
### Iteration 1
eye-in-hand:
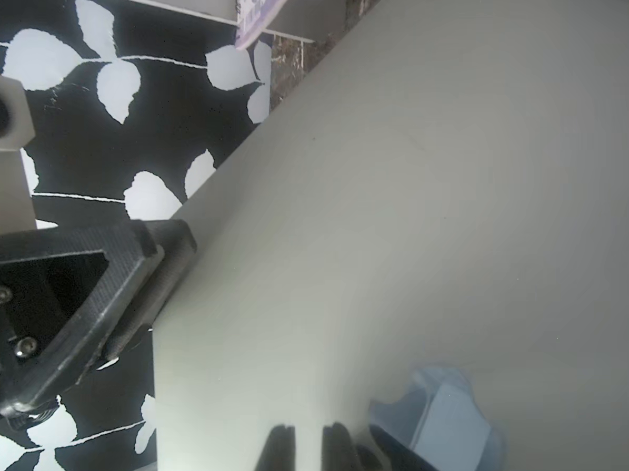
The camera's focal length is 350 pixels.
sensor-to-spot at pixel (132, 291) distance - 12.5 cm
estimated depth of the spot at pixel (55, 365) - 12.5 cm

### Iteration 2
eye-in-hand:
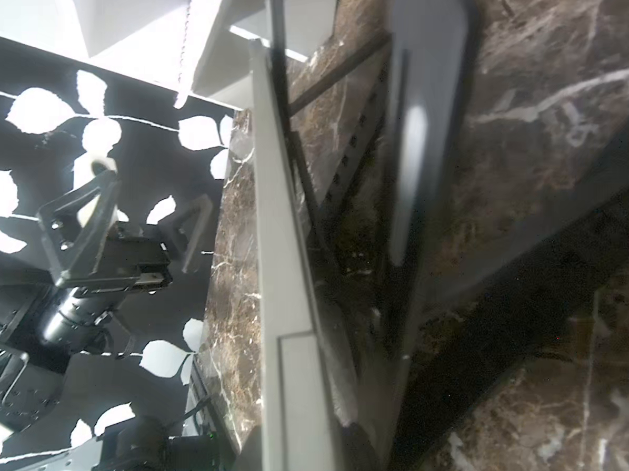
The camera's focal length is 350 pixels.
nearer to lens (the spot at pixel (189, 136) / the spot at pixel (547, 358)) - the spot at pixel (547, 358)
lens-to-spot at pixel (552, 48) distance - 16.6 cm
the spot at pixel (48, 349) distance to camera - 32.7 cm
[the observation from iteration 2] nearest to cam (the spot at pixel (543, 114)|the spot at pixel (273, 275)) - the spot at pixel (273, 275)
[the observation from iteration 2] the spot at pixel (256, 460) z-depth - 7.3 cm
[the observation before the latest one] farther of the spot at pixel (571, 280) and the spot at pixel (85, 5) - the spot at pixel (85, 5)
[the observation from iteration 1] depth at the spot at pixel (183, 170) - 63.9 cm
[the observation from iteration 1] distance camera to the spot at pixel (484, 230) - 9.5 cm
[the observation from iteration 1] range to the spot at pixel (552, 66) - 9.5 cm
